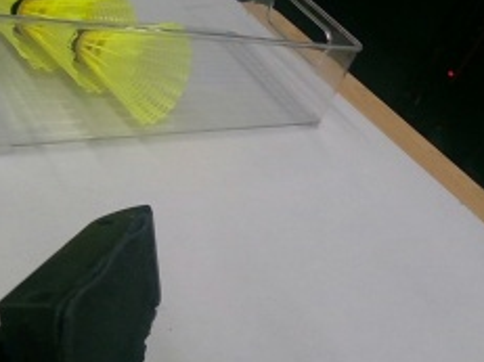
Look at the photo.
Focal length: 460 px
Q1. 10 centimeters wide hole, the yellow shuttlecock at pixel <137, 59> pass or not
A1. yes

Q2. How far off is the yellow shuttlecock at pixel <137, 59> from whoever took this picture (centimetres)? Tell me briefly.
A2. Its depth is about 24.9 centimeters.

